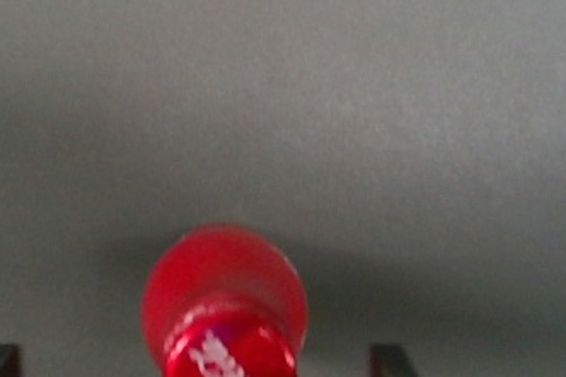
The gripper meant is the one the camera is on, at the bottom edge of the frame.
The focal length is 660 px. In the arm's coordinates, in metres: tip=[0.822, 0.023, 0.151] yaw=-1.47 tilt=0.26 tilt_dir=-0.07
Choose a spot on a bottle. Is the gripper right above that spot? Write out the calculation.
Bottle: at (224, 304)
Where the gripper would land: (190, 345)
Offset right in the picture ≈ 0.010 m
Offset up in the picture ≈ 0.010 m
Picture right, in the arm's axes = (cos(yaw), sin(yaw)) = (cos(-1.47), sin(-1.47)) = (0.101, -0.995)
Picture up, in the arm's axes = (-sin(yaw), cos(yaw)) = (0.995, 0.101)
Move = offset right × picture right + offset up × picture up = 0.010 × (0.101, -0.995) + 0.010 × (0.995, 0.101) = (0.011, -0.009) m
Goal = tip + move = (0.822, 0.023) + (0.011, -0.009) = (0.833, 0.014) m
Length of the move = √(0.011² + (-0.009)²) = 0.014 m
Lined up (within 0.02 m)? 0.014 < 0.02, so yes
